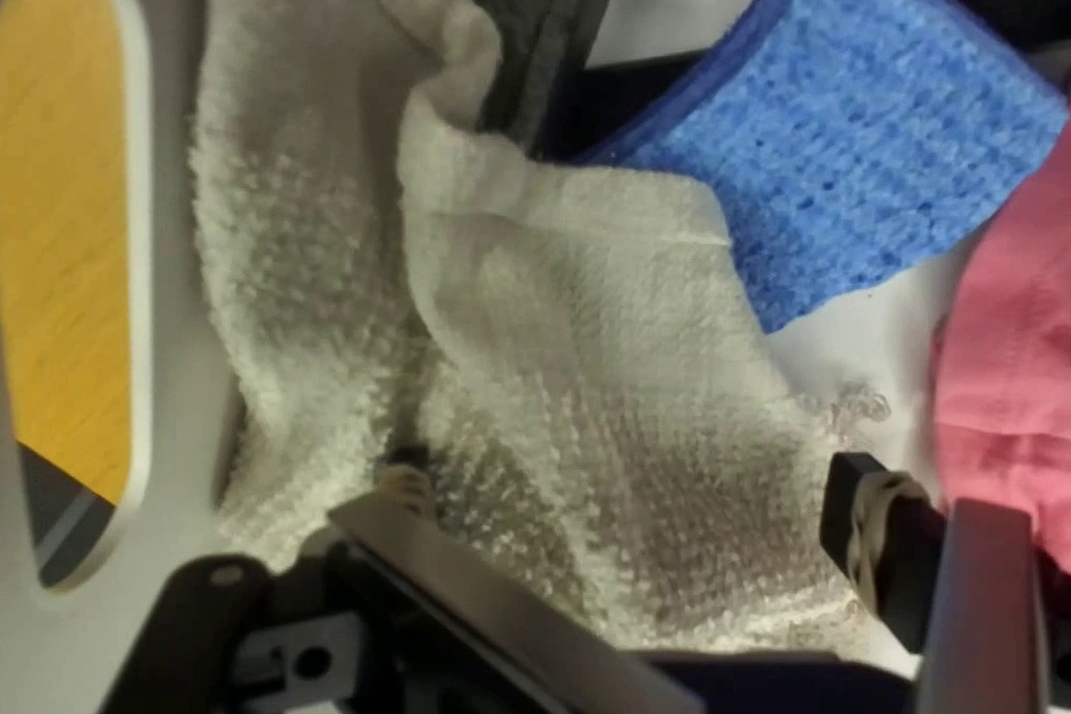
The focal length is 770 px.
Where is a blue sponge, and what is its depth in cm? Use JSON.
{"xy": [850, 146], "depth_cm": 15.4}
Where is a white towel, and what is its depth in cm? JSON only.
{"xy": [566, 334], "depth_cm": 16.0}
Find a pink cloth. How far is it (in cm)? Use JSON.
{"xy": [1051, 389], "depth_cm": 18.2}
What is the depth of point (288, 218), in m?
0.137
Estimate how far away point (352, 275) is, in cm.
14.6
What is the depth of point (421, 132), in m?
0.140
